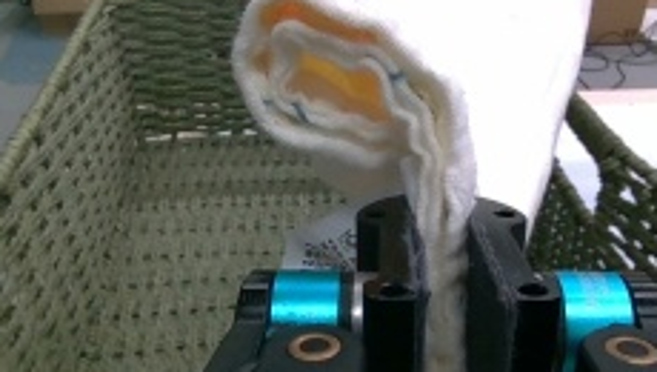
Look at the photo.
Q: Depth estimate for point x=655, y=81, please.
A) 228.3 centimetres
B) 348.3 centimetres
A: A
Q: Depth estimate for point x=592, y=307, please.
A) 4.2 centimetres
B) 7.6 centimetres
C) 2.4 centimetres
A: B
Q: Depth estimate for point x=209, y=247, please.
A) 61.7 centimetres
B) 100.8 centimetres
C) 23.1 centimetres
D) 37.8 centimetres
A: D
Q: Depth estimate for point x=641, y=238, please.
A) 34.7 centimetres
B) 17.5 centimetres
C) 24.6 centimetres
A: C
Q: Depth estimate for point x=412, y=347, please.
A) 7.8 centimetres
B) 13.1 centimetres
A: A
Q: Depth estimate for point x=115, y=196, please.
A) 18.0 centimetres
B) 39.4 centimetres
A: B
